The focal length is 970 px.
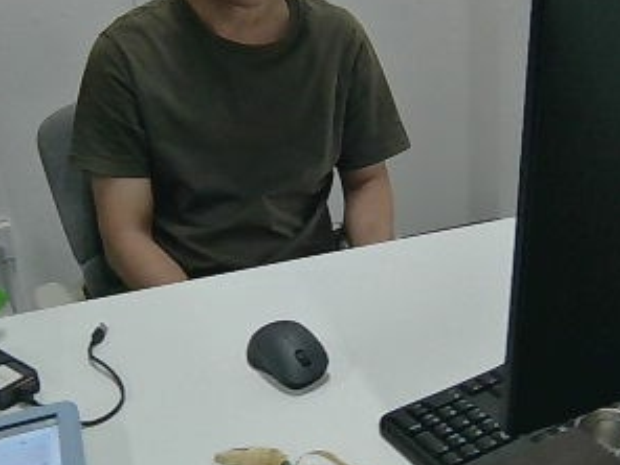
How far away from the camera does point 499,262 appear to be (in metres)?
1.18

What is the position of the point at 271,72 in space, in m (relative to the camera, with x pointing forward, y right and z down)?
(1.456, -0.058, -0.240)

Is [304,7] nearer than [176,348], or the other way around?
[176,348]

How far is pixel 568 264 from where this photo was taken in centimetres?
61.7

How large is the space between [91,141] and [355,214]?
0.43 m

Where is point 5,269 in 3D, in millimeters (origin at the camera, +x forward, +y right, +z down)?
(2391, -759, 91)

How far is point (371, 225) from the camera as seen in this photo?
1547 millimetres

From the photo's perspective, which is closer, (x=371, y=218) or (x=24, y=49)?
(x=371, y=218)

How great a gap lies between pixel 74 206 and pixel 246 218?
0.950 feet

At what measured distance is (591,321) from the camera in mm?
650

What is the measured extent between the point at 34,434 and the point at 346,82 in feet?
2.67

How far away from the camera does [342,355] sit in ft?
3.37

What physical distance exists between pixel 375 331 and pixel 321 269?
17.1 cm

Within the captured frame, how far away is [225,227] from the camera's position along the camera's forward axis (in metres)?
1.45

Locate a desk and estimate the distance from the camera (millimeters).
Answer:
[239,434], 919 millimeters

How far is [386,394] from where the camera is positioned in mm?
955

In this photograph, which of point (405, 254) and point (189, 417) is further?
point (405, 254)

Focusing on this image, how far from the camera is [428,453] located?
84.3 centimetres
